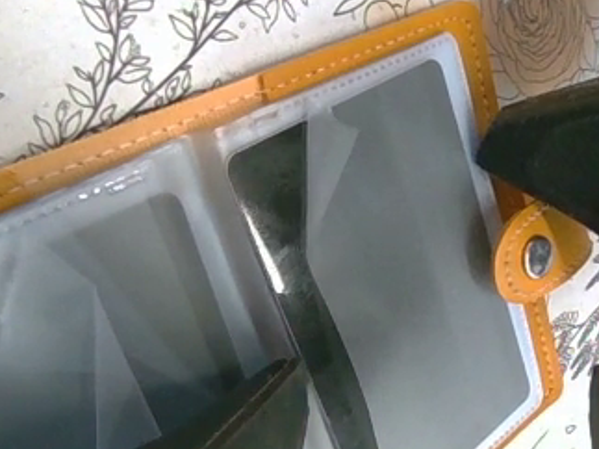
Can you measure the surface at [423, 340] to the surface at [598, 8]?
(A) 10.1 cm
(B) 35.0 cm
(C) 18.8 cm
(A)
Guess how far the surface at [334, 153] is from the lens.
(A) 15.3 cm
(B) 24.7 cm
(A)
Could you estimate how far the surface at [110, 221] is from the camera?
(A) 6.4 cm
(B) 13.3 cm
(B)
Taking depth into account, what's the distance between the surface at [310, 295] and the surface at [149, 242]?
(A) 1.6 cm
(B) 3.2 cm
(B)
